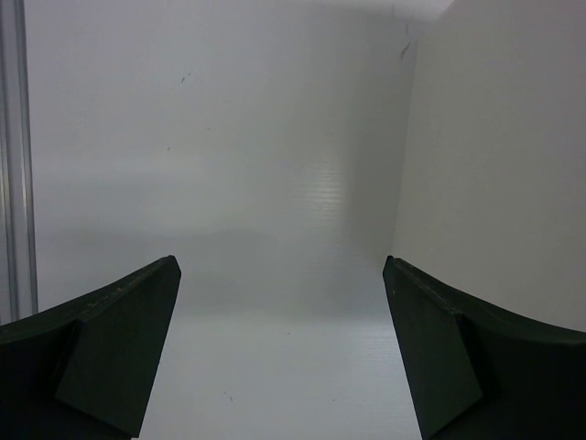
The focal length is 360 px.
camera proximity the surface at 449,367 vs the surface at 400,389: The surface at 449,367.
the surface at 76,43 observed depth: 319 millimetres.
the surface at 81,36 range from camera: 319 millimetres.
